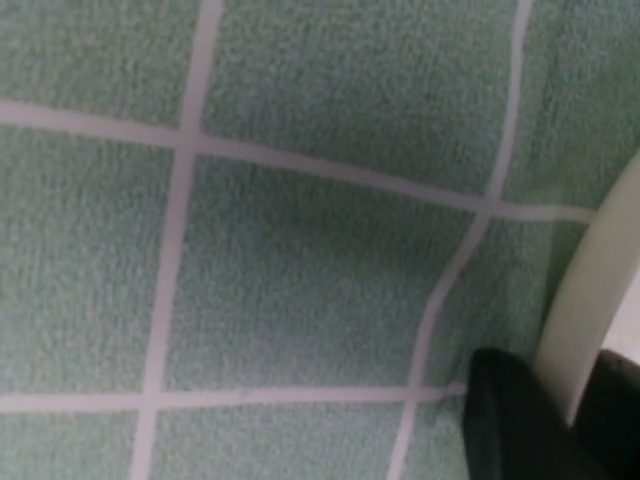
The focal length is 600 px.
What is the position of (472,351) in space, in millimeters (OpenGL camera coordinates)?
(32, -21, -122)

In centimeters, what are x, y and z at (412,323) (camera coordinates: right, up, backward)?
(1.9, -1.4, -11.6)

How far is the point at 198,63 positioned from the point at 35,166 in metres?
0.03

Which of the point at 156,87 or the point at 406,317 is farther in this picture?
the point at 406,317

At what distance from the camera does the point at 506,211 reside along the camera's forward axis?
11.7cm

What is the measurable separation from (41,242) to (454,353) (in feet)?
0.26

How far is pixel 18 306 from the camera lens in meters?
0.10

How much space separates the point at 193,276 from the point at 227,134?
0.02m

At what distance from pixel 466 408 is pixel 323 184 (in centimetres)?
5.2

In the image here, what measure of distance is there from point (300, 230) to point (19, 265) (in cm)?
4.5

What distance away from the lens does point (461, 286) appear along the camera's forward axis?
11.9 cm

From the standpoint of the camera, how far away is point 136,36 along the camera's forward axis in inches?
3.58

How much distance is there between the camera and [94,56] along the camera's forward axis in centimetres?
9.0

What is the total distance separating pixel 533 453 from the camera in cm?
7.7

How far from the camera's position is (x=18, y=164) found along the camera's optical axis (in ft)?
0.30

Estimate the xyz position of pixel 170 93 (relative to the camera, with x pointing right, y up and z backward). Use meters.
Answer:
(-0.022, 0.024, -0.094)

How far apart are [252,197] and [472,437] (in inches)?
2.30

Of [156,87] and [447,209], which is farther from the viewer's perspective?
[447,209]

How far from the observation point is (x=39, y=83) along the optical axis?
0.09 meters

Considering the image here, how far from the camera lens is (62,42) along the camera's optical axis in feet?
0.29

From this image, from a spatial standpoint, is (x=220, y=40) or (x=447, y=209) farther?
(x=447, y=209)
